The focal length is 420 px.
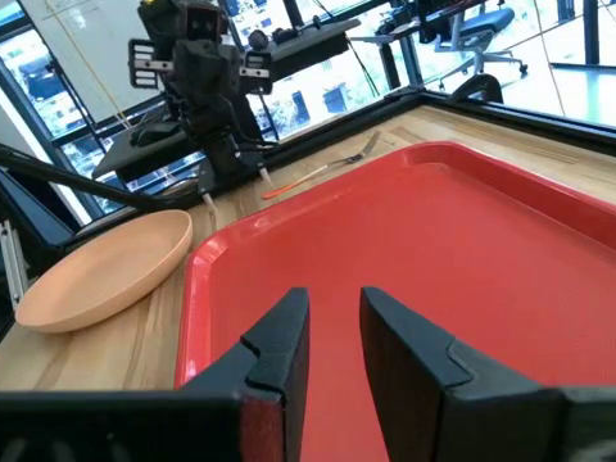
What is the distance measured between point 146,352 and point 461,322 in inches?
11.50

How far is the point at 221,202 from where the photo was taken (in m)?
0.694

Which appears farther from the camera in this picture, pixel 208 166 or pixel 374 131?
pixel 208 166

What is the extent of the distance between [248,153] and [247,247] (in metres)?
0.293

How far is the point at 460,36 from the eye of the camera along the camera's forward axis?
3161 mm

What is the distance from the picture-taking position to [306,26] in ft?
4.082

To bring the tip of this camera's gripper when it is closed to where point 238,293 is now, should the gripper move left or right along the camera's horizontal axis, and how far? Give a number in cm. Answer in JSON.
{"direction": "left", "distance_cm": 8.1}

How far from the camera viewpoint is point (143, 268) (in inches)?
22.66

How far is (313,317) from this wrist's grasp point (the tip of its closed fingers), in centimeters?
25.7

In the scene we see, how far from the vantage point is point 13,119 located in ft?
9.034

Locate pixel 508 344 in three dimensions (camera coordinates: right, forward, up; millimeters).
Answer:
(127, 268, -72)

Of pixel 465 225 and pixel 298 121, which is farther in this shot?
pixel 298 121

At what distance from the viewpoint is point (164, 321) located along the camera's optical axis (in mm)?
443

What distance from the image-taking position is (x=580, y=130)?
43.4 centimetres

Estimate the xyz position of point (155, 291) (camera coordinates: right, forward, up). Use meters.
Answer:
(-0.187, 0.508, -0.075)

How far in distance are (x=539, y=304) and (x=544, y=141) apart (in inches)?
10.60

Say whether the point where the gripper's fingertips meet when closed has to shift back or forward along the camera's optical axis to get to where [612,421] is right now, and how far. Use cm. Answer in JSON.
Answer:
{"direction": "back", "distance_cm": 7.3}

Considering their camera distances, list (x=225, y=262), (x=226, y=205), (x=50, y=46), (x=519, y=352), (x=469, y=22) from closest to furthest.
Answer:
1. (x=519, y=352)
2. (x=225, y=262)
3. (x=226, y=205)
4. (x=50, y=46)
5. (x=469, y=22)

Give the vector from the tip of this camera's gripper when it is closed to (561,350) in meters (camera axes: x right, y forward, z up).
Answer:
(0.142, 0.141, -0.053)

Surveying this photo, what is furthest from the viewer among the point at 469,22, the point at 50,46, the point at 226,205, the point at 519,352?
the point at 469,22

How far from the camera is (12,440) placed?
3.5 cm

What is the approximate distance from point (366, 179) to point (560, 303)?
0.989 feet

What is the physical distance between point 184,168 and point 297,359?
92.9cm

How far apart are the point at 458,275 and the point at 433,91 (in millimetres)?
493

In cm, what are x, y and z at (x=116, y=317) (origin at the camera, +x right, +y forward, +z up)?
(-22.6, 48.7, -10.2)

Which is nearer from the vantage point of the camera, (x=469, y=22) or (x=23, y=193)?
(x=23, y=193)

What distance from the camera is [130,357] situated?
407mm
